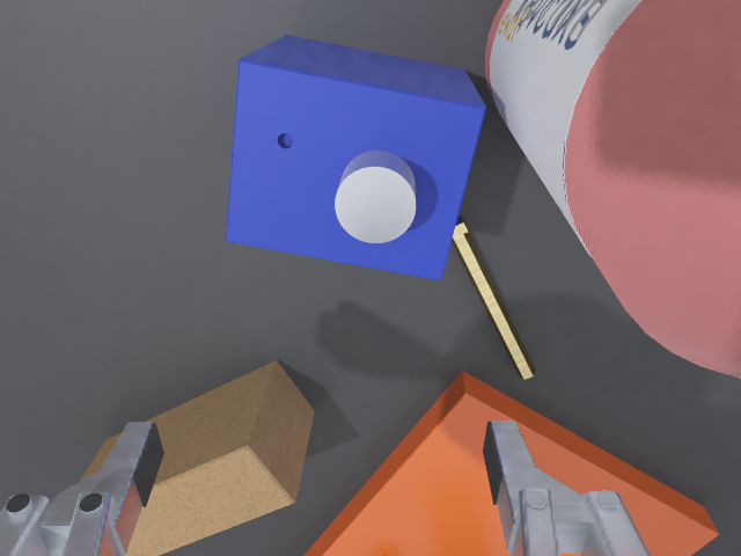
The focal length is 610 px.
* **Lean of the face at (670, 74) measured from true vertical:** 26 degrees
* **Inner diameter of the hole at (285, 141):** 0.4 centimetres
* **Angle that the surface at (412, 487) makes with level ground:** 0 degrees
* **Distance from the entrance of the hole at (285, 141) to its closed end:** 0.3 centimetres
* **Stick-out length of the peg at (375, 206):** 1.5 centimetres
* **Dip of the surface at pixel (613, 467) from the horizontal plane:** 90 degrees
